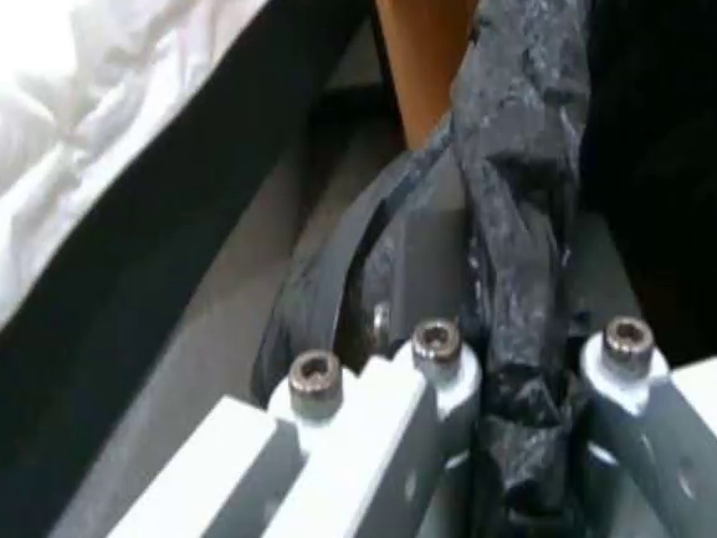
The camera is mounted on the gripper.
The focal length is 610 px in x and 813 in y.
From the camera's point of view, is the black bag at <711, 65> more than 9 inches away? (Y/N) N
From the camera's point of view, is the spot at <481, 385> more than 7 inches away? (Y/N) N
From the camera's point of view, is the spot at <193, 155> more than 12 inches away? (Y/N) Y
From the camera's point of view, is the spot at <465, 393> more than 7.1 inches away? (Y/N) N
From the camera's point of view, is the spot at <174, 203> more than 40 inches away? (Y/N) N
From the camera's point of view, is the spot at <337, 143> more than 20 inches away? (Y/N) Y
